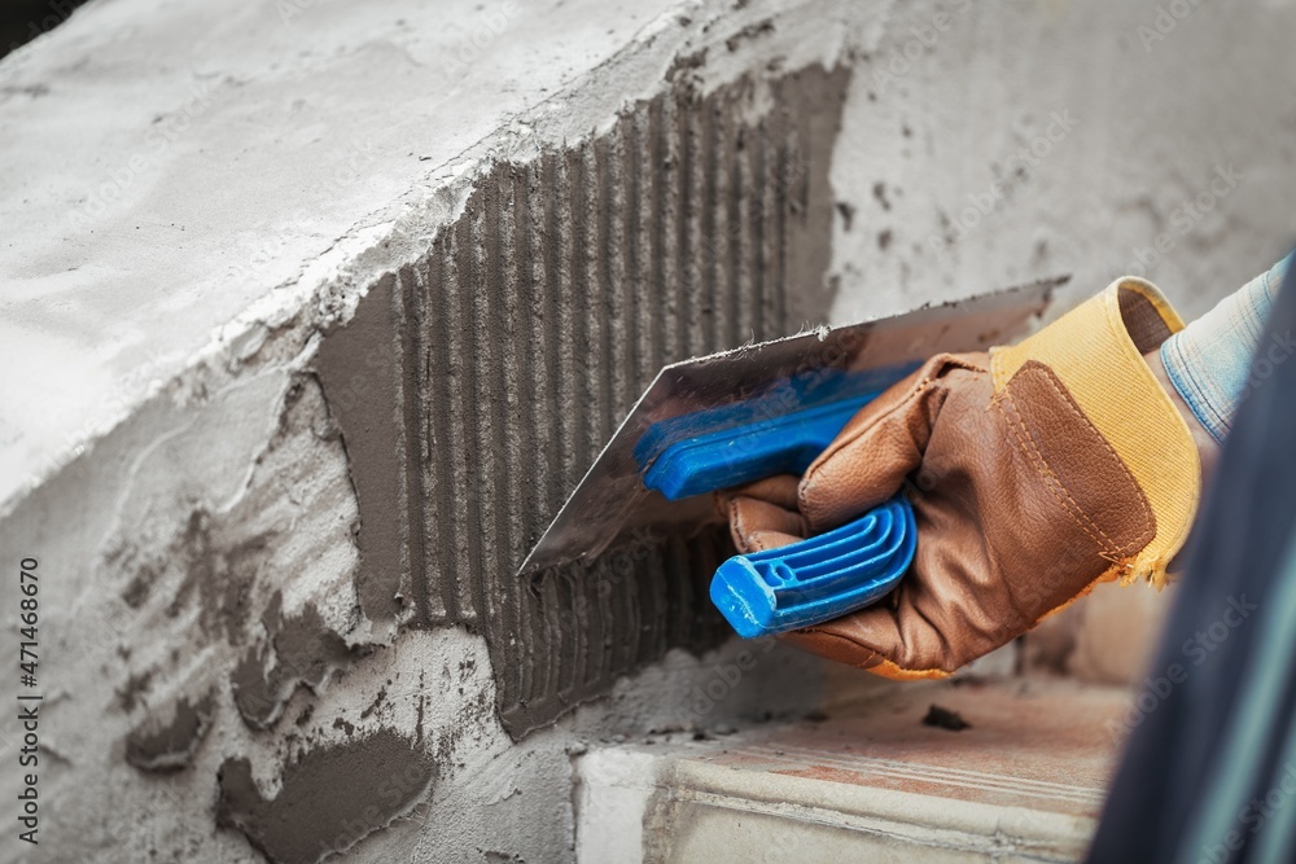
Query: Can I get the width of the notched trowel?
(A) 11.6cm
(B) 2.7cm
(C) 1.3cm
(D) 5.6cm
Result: A
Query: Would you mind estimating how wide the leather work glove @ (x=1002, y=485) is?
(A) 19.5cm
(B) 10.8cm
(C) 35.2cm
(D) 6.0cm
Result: B
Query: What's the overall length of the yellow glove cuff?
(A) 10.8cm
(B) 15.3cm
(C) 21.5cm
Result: A
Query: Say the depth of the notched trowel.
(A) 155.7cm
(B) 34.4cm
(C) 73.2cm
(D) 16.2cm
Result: C
